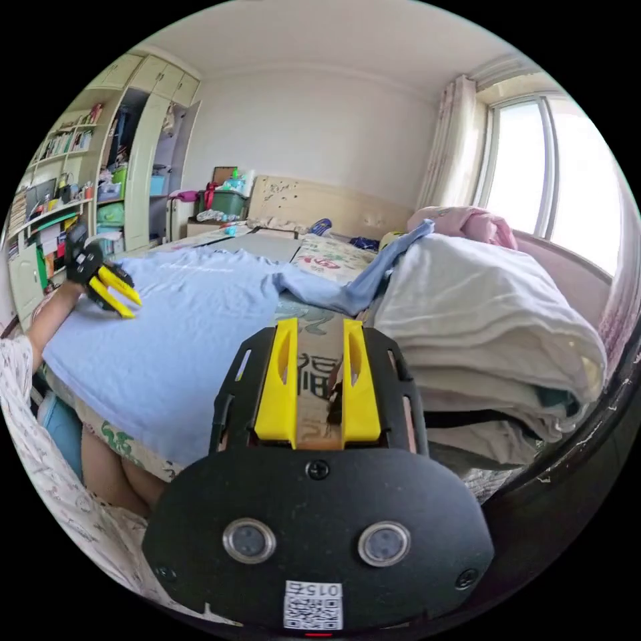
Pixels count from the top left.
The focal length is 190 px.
Could you estimate how far the surface at x=216, y=238 is from the camera?
Answer:
Approximately 111 cm
What is the depth value of the surface at x=349, y=258?
Answer:
Approximately 124 cm
Not the pixel distance, the real one: how far is the surface at x=310, y=167 from the surface at x=210, y=179?
Answer:
Approximately 130 cm
Do you think the surface at x=325, y=437 or the surface at x=210, y=179 is closer to the camera?
Answer:
The surface at x=325, y=437
What's the z-distance of the surface at x=211, y=173 from the camera?
Answer:
Approximately 175 cm
Estimate depth: the surface at x=310, y=167.
Answer:
Approximately 180 cm
